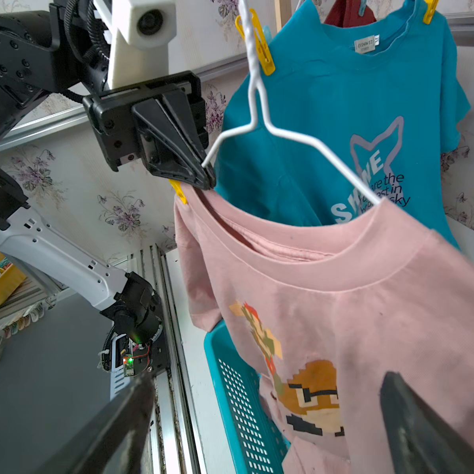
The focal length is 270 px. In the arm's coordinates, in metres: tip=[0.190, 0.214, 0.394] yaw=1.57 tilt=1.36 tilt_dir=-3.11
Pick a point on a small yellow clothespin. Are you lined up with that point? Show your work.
Small yellow clothespin: at (179, 191)
Where the gripper would land if lowered straight down: below the image
Error right in the image ≈ -0.090 m
Error up in the image ≈ 0.190 m
Image right, in the arm's axes = (cos(yaw), sin(yaw)) = (cos(1.57), sin(1.57)) = (0.001, 1.000)
Image up, in the arm's axes = (-sin(yaw), cos(yaw)) = (-1.000, 0.001)
Move = error right · image right + error up · image up = -0.090 · (0.001, 1.000) + 0.190 · (-1.000, 0.001) = (-0.190, -0.090) m
Goal = tip + move = (0.190, 0.214) + (-0.190, -0.090) = (0.000, 0.124) m
Length of the move = √((-0.190)² + (-0.090)²) = 0.210 m
Lined up (within 0.02 m)? 0.210 ≥ 0.02, so no
